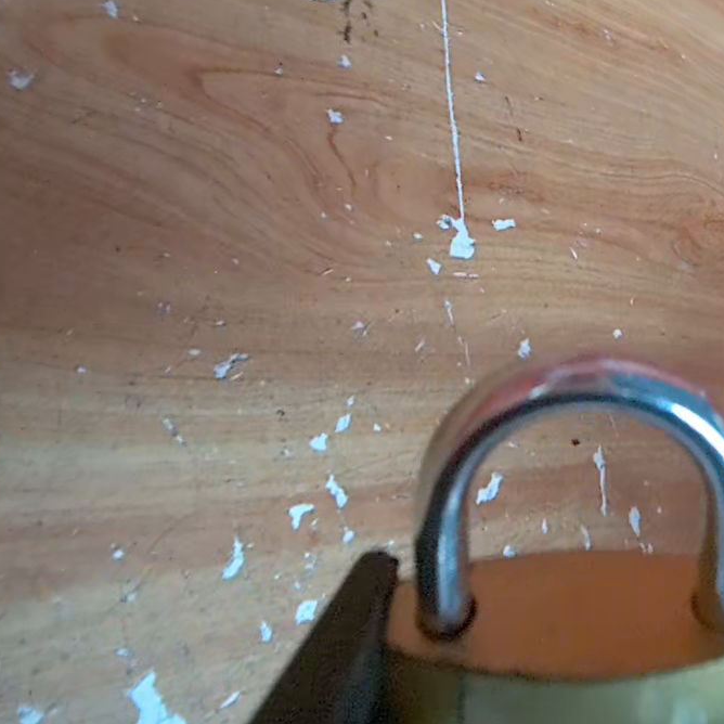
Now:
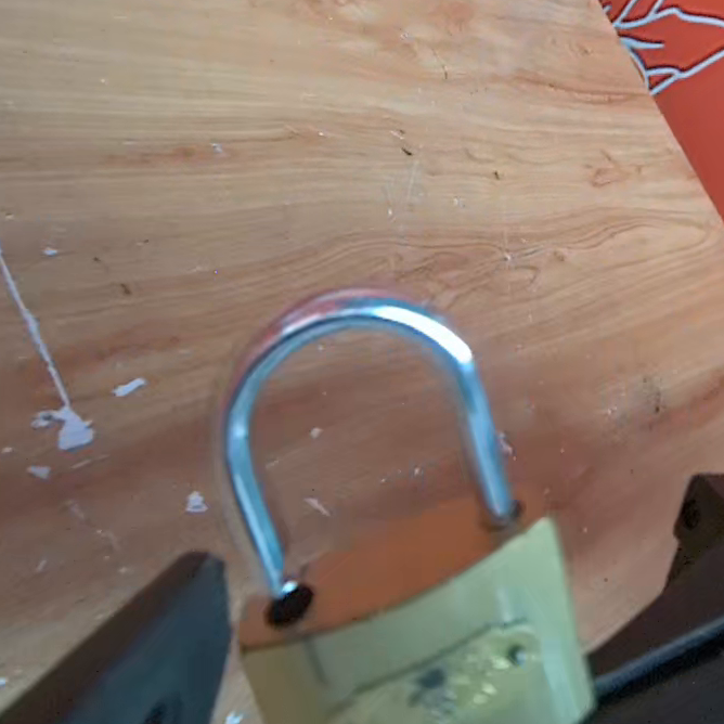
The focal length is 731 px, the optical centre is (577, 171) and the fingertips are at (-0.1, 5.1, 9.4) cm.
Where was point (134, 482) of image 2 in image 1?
[490, 309]
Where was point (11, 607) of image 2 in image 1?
[394, 370]
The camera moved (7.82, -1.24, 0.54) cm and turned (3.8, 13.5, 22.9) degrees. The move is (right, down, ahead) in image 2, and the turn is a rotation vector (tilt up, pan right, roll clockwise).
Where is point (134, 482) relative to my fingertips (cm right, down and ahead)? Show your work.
Match in image 1: (490, 309)
Lens distortion: small
Corrected for the turn = (490, 309) rotated by (-3.8, -13.5, -22.9) degrees = (385, 427)
Disparity in x = 385 - 134 = 251 px
Pixels from centre = 385 - 577 = -192 px
Depth = (focal length * move right - pixels from centre * move ahead) / disparity = (731 * 7.82 - (-192) * 0.54) / 251 = (5716.42 - (-103.68)) / 251 = 5820.1 / 251 = 23.2 cm
Right of the camera: about -14.1 cm
Down from the camera: about 9.3 cm
From the fingertips = (right, down, depth) - fingertips = (-14.1, 9.3, 23.2) - (-0.1, 5.1, 9.4) = (-14.0, 4.2, 13.8) cm
If I closed now, would that point be between the fingertips? no
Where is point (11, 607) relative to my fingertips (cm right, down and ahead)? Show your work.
Match in image 1: (394, 370)
Lens distortion: small
Corrected for the turn = (394, 370) rotated by (-3.8, -13.5, -22.9) degrees = (310, 538)
Disparity in x = 310 - 11 = 299 px
Pixels from centre = 310 - 577 = -267 px
Depth = (focal length * move right - pixels from centre * move ahead) / disparity = (731 * 7.82 - (-267) * 0.54) / 299 = (5716.42 - (-144.18)) / 299 = 5860.6 / 299 = 19.6 cm
Right of the camera: about -15.3 cm
Down from the camera: about 11.0 cm
From the fingertips = (right, down, depth) - fingertips = (-15.3, 11.0, 19.6) - (-0.1, 5.1, 9.4) = (-15.2, 5.9, 10.2) cm
If I closed now, would that point be between the fingertips? no
